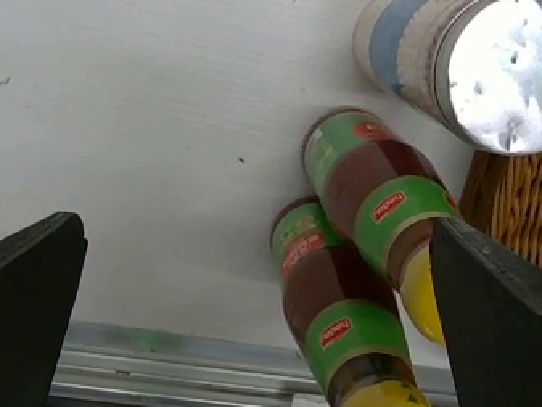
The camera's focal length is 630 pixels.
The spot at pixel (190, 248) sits 38 cm from the camera.
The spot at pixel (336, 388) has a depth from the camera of 23 cm.
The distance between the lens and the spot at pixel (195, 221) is 38 cm.
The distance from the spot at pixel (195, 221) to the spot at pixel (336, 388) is 17 cm.
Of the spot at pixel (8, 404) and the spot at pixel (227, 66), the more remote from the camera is the spot at pixel (227, 66).
